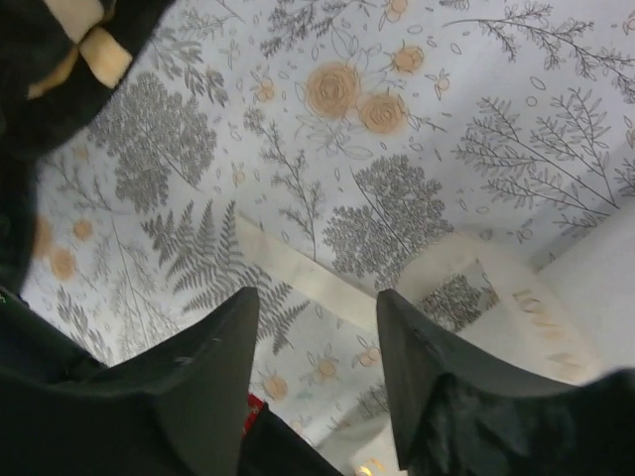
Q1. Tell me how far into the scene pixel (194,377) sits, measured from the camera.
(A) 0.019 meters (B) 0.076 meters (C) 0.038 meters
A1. (B) 0.076 meters

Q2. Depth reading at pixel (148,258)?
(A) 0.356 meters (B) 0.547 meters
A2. (A) 0.356 meters

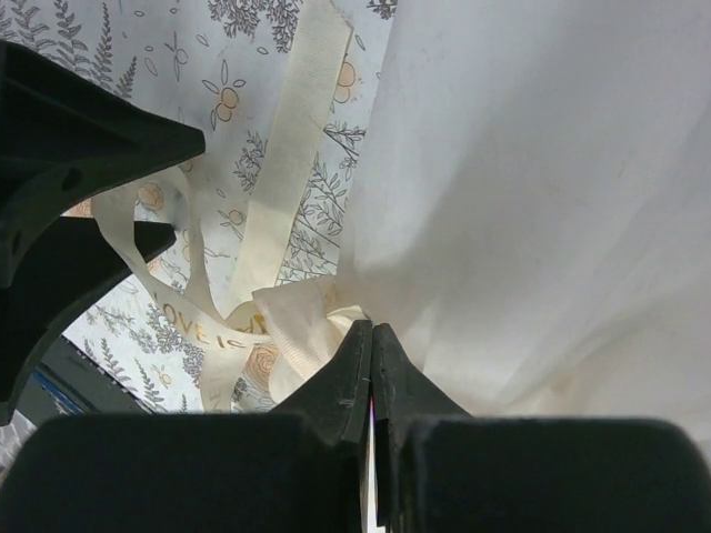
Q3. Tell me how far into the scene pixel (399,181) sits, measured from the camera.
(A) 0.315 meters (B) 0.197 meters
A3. (B) 0.197 meters

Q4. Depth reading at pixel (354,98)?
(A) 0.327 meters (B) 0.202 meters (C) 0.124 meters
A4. (B) 0.202 meters

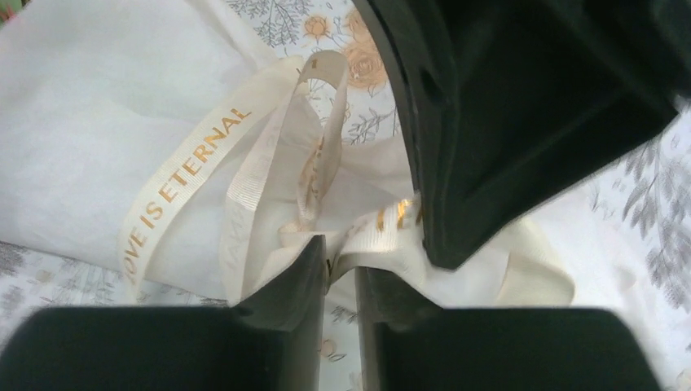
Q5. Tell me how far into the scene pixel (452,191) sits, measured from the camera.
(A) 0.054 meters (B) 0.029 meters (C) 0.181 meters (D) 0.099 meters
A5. (D) 0.099 meters

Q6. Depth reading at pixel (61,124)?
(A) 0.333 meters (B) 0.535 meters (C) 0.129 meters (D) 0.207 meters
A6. (D) 0.207 meters

